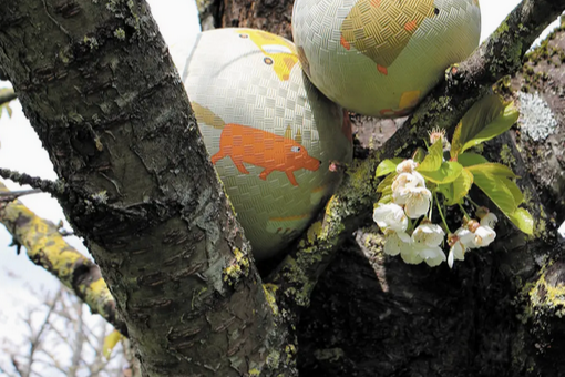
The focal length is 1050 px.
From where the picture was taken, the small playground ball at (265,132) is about 70.9 cm away.
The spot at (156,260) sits 63.9 cm from the camera.
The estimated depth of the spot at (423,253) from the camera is 67.4 cm.
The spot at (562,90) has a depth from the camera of 83.0 cm.
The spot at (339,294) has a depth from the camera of 75.7 cm.
